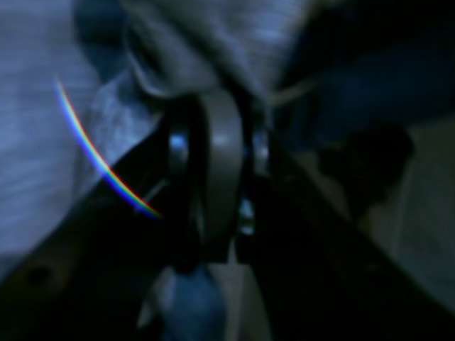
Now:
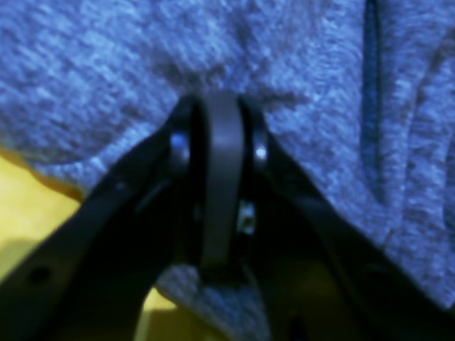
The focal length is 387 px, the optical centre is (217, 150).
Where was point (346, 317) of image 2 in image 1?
on the gripper
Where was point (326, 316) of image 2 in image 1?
on the gripper
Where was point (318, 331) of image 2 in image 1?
on the gripper
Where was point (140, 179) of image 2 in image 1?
on the gripper
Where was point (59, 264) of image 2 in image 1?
on the gripper
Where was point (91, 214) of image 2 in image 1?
on the gripper
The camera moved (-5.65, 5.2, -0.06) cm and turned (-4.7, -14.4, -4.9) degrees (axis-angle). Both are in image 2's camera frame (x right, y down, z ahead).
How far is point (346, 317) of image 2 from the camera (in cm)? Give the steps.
Same point in image 1: it moves with the camera, so can't triangulate
Estimated depth ~ 6.1 cm
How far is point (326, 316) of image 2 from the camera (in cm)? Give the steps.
Same point in image 1: it moves with the camera, so can't triangulate
Estimated depth ~ 6.6 cm
